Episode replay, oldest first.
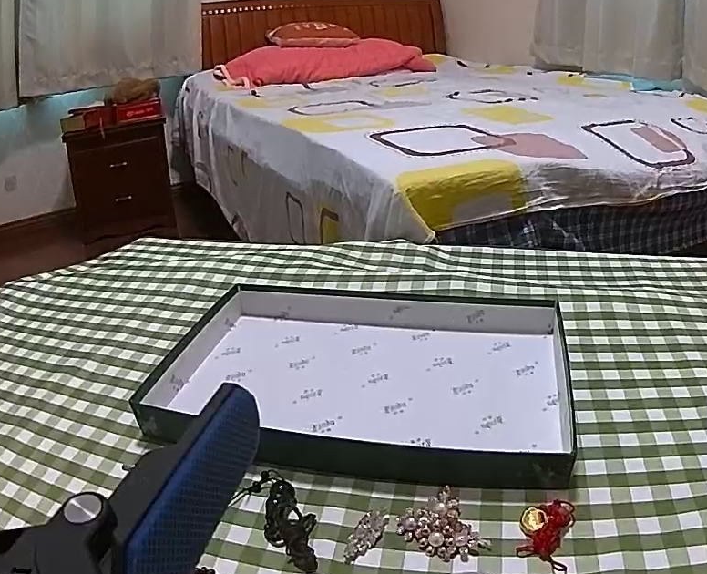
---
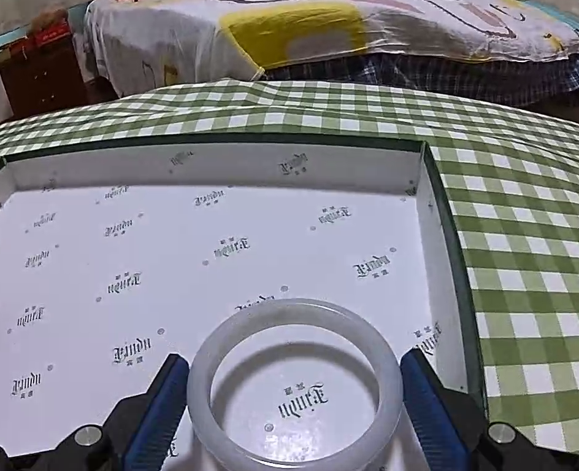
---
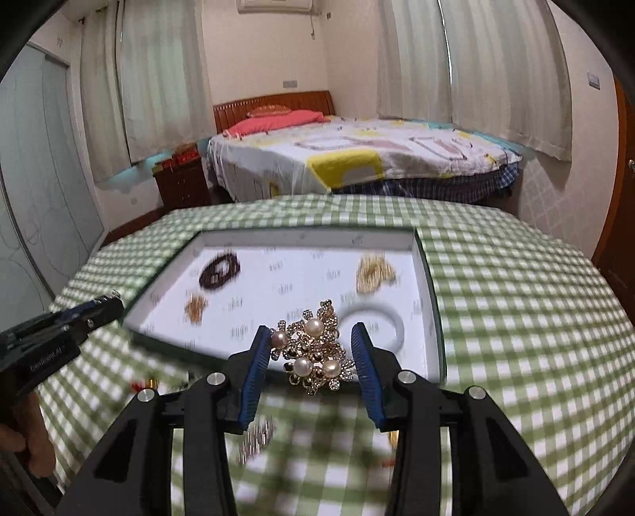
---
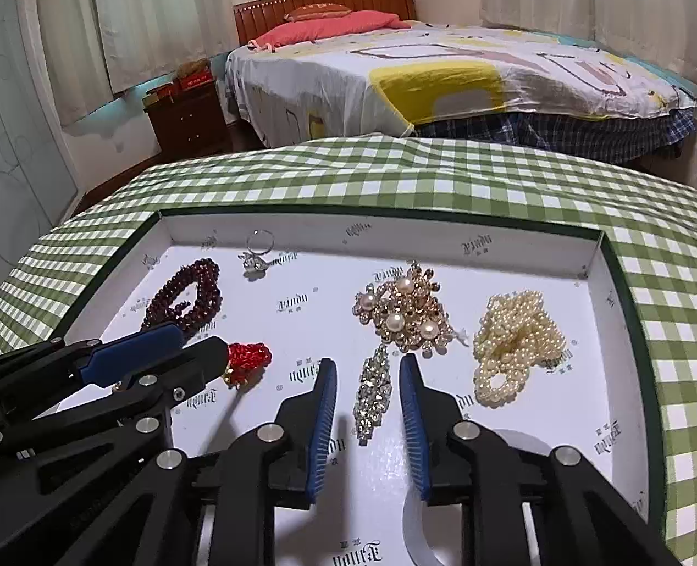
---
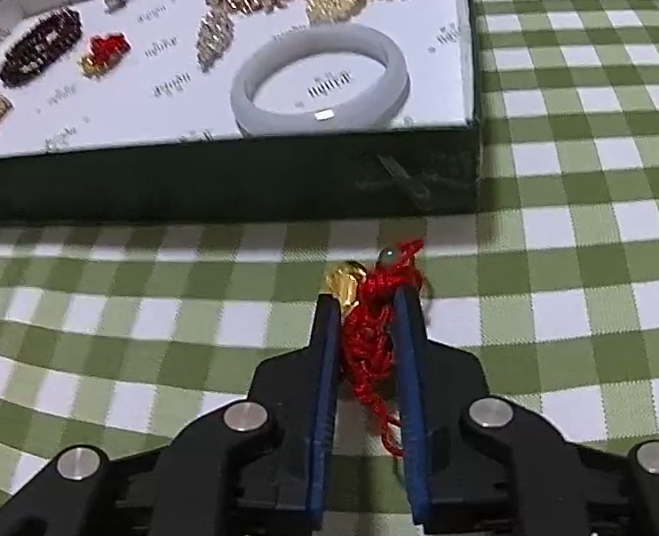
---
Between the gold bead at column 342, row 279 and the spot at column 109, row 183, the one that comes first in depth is the gold bead at column 342, row 279.
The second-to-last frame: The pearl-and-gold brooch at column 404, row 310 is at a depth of 6.5 inches.
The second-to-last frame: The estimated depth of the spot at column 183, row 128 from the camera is 67.1 inches.
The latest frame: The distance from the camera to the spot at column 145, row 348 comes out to 6.0 inches.
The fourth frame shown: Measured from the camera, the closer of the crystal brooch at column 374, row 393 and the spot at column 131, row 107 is the crystal brooch at column 374, row 393.
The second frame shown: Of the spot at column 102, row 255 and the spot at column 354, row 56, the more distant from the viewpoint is the spot at column 354, row 56.
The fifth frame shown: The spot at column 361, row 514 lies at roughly 4.5 inches from the camera.
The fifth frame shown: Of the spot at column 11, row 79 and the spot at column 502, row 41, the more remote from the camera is the spot at column 11, row 79.
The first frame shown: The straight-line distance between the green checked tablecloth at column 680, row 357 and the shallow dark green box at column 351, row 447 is 12.2 inches.
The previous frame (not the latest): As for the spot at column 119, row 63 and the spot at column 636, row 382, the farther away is the spot at column 119, row 63.
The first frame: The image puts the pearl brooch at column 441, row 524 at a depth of 12.3 inches.
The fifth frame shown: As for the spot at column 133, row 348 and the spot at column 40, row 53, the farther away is the spot at column 40, row 53.
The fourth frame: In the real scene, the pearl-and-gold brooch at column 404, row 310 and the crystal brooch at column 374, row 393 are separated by 1.7 inches, point to point.
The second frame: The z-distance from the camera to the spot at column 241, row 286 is 6.8 inches.
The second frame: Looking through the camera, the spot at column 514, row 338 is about 5.6 inches away.
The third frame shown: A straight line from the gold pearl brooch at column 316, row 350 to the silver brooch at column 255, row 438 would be 3.7 inches long.
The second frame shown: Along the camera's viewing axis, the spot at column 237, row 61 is 16.8 inches out.
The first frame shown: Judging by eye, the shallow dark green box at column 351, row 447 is 14.0 inches from the camera.
